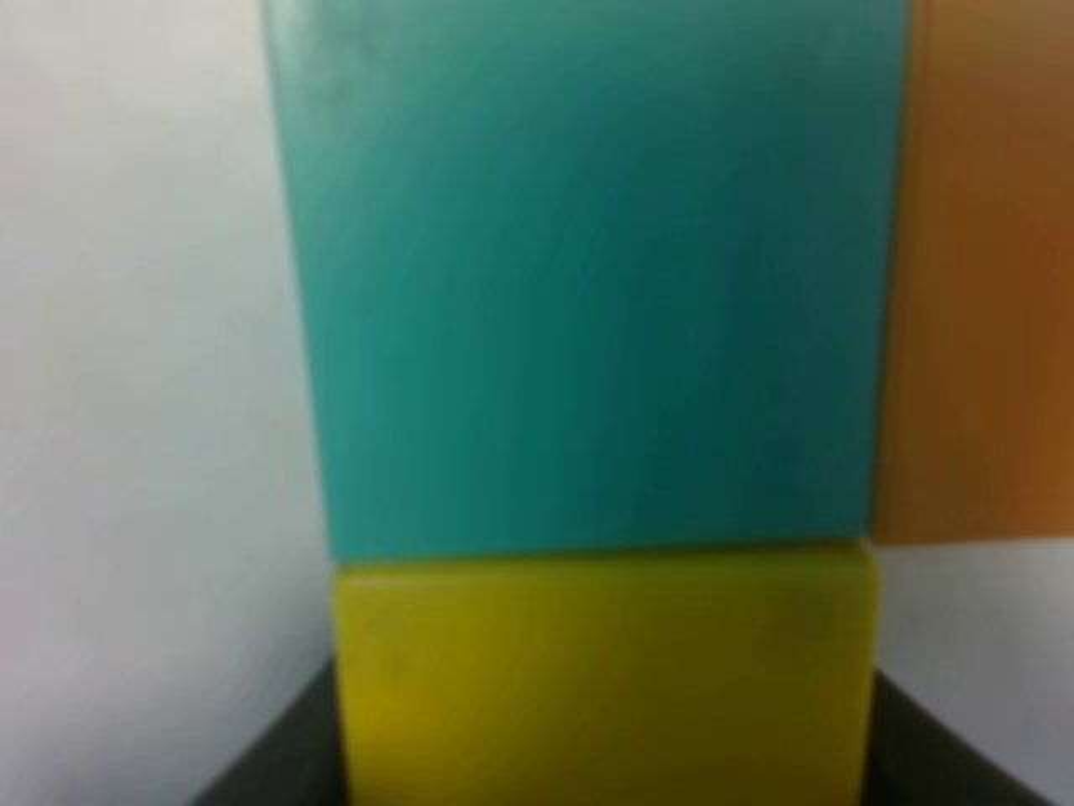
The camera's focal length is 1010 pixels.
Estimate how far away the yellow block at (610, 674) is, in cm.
8.2
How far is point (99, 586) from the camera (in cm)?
10.9
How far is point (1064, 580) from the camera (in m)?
0.12
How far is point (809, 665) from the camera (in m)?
0.08
